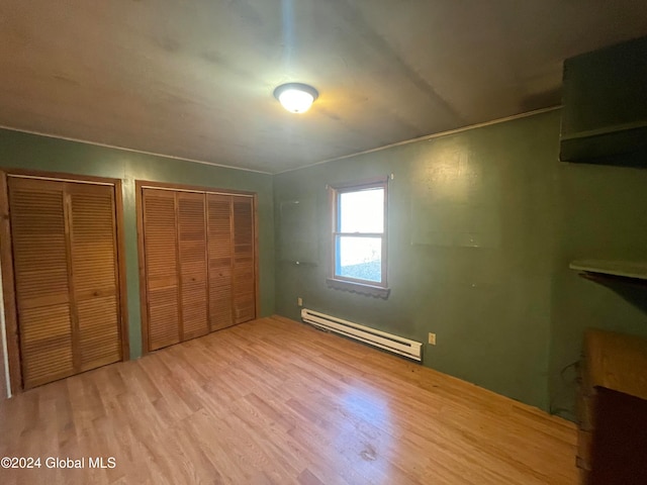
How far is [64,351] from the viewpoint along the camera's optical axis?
254 centimetres

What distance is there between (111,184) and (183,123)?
1263mm

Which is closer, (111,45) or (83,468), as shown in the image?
(111,45)

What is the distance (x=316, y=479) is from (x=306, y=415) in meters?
0.52

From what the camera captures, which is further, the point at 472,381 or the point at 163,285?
the point at 163,285

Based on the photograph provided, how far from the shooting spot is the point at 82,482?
1493 mm

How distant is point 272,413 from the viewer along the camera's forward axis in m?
2.04

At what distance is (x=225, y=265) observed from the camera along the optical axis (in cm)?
374

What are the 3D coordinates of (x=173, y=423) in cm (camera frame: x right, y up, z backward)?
(-110, -133, -194)

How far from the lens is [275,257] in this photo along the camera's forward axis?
4.32m

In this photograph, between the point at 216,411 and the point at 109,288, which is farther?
the point at 109,288

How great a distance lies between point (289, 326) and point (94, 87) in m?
3.23

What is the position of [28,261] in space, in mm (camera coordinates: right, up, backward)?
(-2593, -165, -2330)

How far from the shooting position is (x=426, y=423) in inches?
75.7

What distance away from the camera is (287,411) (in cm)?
206

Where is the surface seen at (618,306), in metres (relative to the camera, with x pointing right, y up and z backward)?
(1.87, -0.41, -1.68)

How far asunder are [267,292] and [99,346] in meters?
2.09

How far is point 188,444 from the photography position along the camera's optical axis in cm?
176

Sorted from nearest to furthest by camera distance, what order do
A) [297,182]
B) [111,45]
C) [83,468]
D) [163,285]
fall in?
[111,45]
[83,468]
[163,285]
[297,182]

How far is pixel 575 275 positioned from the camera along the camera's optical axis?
5.99 ft

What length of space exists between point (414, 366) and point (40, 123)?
13.0 feet

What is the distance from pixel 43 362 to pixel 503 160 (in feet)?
14.4

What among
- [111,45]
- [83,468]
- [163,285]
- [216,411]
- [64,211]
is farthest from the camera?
[163,285]
